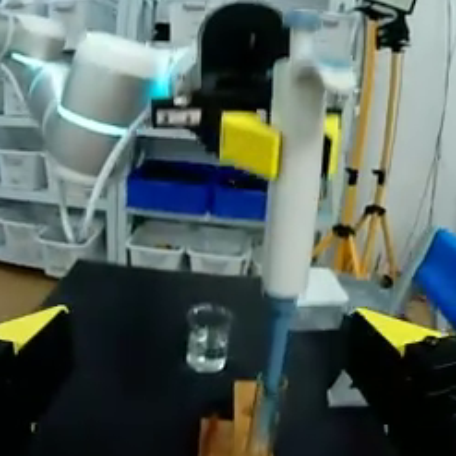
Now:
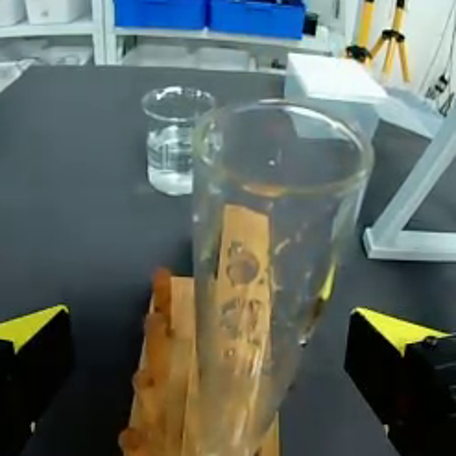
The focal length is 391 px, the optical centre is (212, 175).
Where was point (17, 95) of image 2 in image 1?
[74, 285]
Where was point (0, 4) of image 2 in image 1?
[23, 169]
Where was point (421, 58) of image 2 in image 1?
[403, 225]
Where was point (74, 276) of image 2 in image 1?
[147, 419]
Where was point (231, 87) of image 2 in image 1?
[237, 291]
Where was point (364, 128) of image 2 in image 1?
[332, 321]
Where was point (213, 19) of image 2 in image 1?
[214, 205]
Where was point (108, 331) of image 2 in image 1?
[173, 449]
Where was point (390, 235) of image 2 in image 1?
[341, 393]
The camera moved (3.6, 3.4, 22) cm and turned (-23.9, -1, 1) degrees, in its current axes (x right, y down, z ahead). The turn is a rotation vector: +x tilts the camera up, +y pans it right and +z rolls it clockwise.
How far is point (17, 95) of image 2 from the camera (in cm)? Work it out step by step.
Same point in image 1: (74, 285)
Lens distortion: too large to triangulate
Depth by eye ≈ 53.2 cm
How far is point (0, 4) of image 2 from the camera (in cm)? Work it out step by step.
Same point in image 1: (23, 169)
Lens distortion: too large to triangulate
Depth by eye ≈ 161.1 cm
